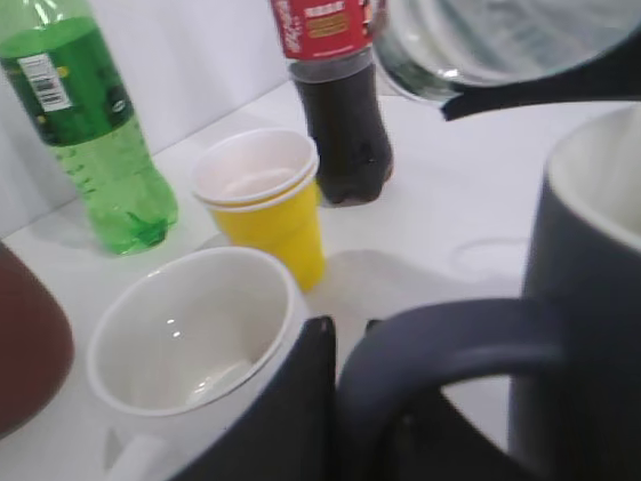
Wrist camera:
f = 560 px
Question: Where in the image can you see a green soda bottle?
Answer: [79, 104]

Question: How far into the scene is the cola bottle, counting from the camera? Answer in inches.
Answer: It's roughly 14 inches from the lens.

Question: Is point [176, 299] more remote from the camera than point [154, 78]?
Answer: no

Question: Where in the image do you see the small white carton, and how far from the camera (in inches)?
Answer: I can't spot any small white carton.

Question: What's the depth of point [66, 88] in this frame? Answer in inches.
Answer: It's about 13 inches away.

